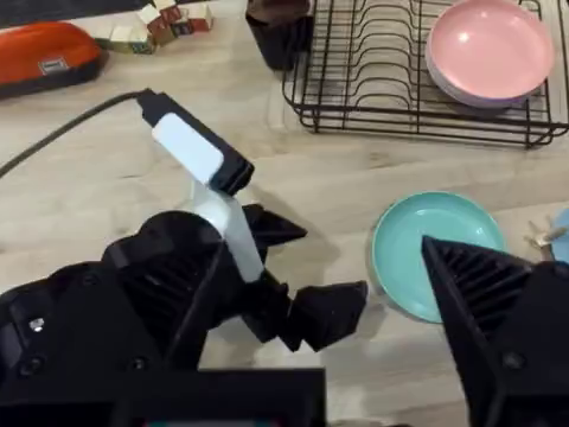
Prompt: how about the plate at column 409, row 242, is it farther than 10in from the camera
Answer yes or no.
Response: Yes.

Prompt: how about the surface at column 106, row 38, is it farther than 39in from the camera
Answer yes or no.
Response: No.

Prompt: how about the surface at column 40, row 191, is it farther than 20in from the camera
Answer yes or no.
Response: Yes.

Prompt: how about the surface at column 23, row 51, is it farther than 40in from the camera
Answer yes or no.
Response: No.

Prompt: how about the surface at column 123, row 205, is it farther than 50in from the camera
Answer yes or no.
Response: No.

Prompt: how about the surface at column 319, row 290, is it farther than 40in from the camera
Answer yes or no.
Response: No.

